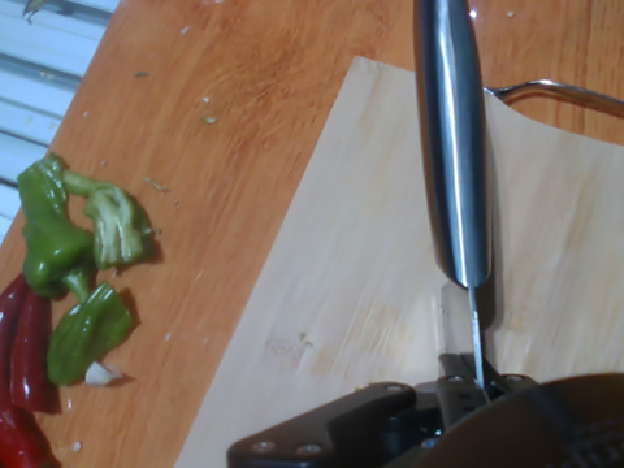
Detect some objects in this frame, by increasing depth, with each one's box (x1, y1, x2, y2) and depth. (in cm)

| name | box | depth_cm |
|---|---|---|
| red chili pepper | [10, 291, 57, 413] | 28.8 |
| green pepper | [47, 282, 134, 385] | 29.3 |
| green pepper | [18, 156, 95, 302] | 29.5 |
| green pepper | [64, 170, 153, 269] | 30.0 |

